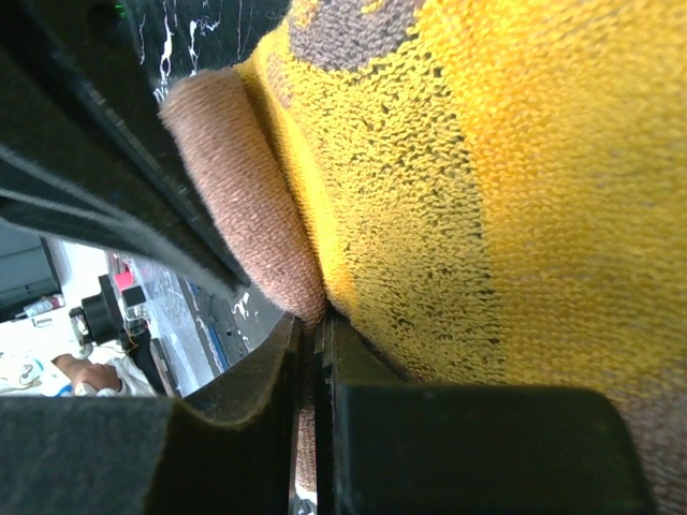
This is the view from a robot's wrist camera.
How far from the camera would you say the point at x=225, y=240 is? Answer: I'd say 0.130 m.
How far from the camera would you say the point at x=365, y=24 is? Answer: I'd say 0.080 m.
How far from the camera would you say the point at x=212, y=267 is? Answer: I'd say 0.135 m.
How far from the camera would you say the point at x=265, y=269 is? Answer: I'd say 0.128 m.
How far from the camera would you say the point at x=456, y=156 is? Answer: I'd say 0.075 m.
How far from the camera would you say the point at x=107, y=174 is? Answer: I'd say 0.111 m.
